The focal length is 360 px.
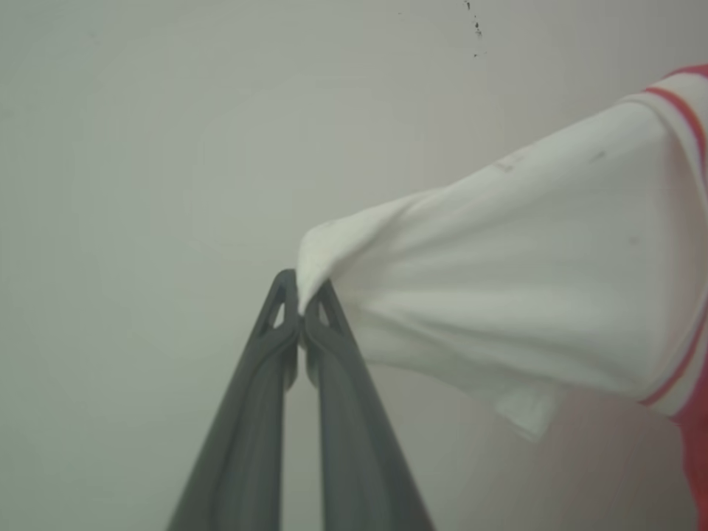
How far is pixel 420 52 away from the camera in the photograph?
369mm

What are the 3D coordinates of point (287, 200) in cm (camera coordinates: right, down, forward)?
(-5.1, -5.0, 27.2)

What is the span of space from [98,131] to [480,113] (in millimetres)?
361

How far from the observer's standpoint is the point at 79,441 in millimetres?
296

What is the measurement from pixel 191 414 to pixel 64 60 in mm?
327

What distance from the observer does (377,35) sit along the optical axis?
35.3 centimetres

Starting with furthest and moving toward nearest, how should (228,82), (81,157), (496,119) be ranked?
(496,119)
(228,82)
(81,157)

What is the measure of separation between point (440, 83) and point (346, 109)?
0.11 m

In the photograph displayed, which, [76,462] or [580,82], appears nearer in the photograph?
[76,462]

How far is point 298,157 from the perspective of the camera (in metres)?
0.29

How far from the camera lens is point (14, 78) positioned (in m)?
0.26

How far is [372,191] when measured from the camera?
0.28 metres

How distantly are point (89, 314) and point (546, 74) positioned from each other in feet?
1.69

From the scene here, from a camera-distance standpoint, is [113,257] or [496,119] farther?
[496,119]

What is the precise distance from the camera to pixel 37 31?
26.3cm

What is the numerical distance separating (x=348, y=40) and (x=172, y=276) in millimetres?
276

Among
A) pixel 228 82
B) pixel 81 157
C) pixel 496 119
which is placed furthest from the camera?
pixel 496 119

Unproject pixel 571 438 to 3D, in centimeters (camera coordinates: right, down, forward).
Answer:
(18.5, 14.8, 32.7)

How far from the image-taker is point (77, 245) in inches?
10.40

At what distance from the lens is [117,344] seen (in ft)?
0.92

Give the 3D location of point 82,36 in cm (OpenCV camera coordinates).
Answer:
(-23.5, -19.9, 27.3)

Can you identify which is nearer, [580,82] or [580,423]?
[580,423]

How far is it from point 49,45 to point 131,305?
9.34 inches
